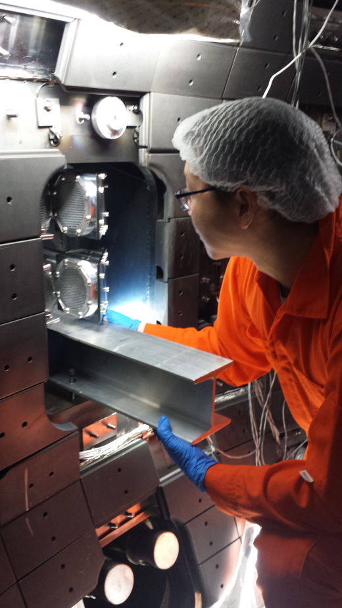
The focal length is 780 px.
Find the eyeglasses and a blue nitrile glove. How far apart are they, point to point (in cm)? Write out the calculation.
Eyeglasses: pixel (187, 197), depth ≈ 145.5 cm
Blue nitrile glove: pixel (185, 454), depth ≈ 151.7 cm
Offset in the image plane ≈ 49.2 cm
Depth offset = 151.7 − 145.5 = 6.2 cm
Distance = √(offset in the image plane² + depth offset²) = √(49.2² + 6.2²) = 49.6 cm
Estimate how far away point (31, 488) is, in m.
1.509
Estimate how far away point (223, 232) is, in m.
1.423
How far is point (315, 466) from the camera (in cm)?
132.5
